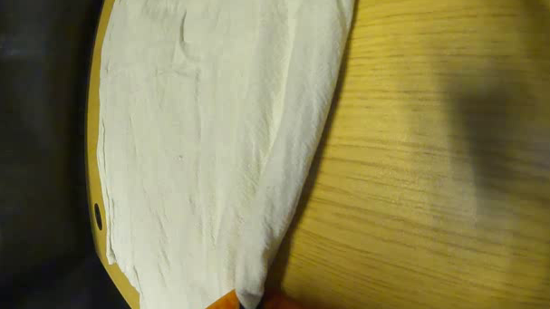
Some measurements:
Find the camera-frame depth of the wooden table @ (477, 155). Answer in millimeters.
It's roughly 69mm from the lens.
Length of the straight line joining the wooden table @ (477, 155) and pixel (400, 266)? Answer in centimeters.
Around 5.0cm.
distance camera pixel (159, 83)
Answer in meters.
Its depth is about 0.201m.
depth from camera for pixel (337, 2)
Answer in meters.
It's roughly 0.093m from the lens.
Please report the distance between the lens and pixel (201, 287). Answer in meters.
Estimated at 0.169m.
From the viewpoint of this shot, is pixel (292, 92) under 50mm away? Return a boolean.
False
